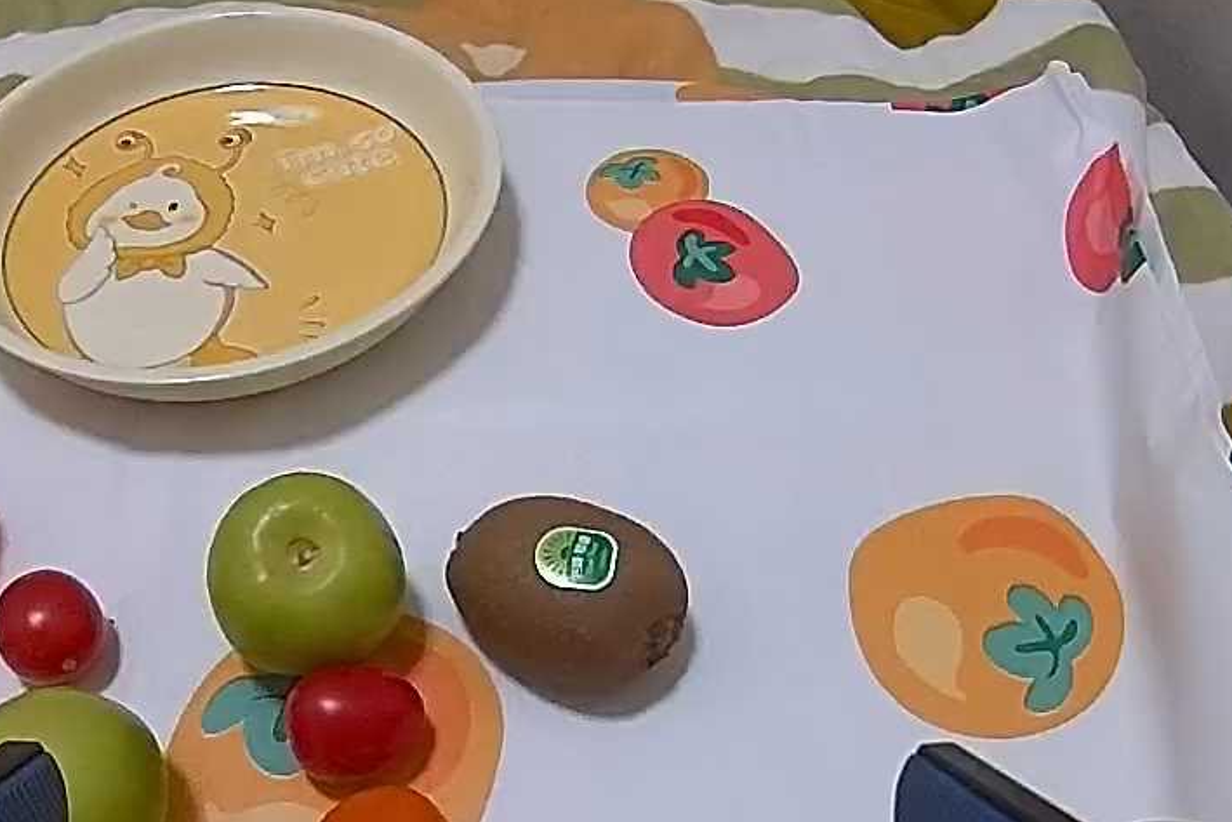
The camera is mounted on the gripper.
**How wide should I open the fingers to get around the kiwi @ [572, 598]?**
6.4 centimetres.

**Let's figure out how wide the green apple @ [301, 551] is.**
5.0 centimetres.

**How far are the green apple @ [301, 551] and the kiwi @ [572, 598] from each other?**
7.0 centimetres.

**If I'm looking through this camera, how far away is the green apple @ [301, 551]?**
32.9 centimetres.

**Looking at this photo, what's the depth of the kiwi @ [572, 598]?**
32.7 centimetres.

